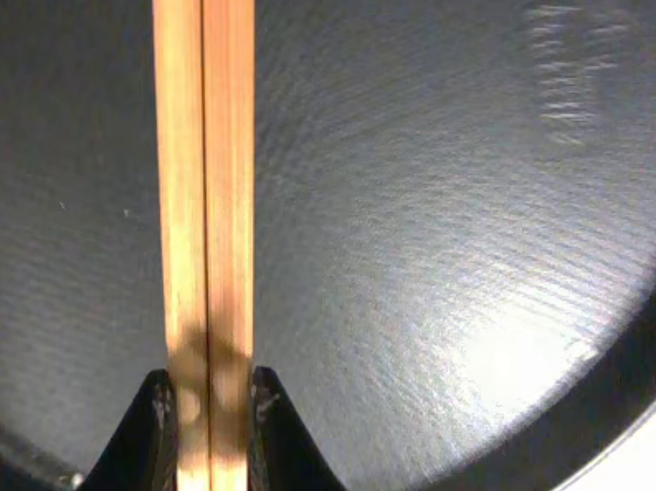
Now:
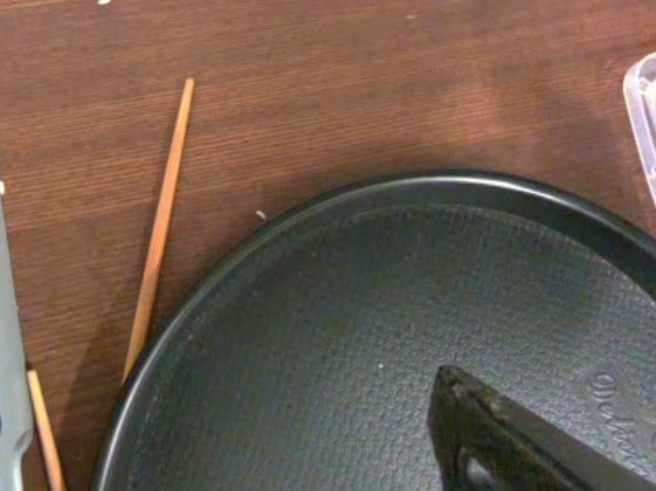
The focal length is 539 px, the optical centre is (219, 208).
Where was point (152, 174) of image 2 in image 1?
out of view
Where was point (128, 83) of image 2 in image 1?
out of view
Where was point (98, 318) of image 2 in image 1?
out of view
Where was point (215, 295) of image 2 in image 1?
out of view
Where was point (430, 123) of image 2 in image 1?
out of view
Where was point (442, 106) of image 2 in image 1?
out of view
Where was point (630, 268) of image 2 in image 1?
out of view
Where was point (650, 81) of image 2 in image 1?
out of view
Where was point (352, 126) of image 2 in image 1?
out of view
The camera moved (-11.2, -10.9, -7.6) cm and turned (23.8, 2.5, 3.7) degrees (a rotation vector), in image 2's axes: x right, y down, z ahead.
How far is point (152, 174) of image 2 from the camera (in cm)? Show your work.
In image 1: out of view, so can't triangulate
Depth by eye ≈ 28.9 cm
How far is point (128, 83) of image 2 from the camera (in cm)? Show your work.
In image 1: out of view, so can't triangulate
Depth by eye ≈ 29.9 cm
